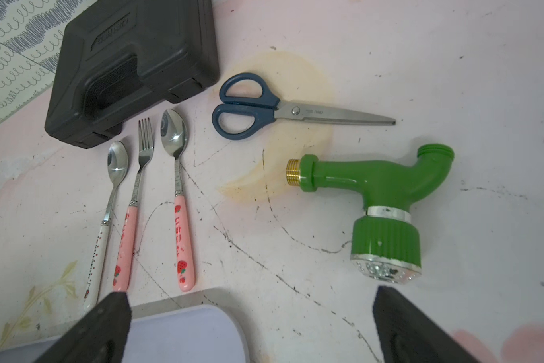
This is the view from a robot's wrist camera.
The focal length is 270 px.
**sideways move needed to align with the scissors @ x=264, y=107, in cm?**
Right 1.3 cm.

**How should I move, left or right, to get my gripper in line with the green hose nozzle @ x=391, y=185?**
Right.

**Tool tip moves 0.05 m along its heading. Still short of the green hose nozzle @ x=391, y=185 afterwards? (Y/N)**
Y.

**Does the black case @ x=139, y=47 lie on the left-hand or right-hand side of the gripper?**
Left.

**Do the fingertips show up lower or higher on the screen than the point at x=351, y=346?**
Higher.

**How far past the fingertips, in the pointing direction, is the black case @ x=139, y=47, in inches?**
Approx. 9.5 in.

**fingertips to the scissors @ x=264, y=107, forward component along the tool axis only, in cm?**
Approx. 18.7 cm.

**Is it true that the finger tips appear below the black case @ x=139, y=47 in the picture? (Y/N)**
Y.

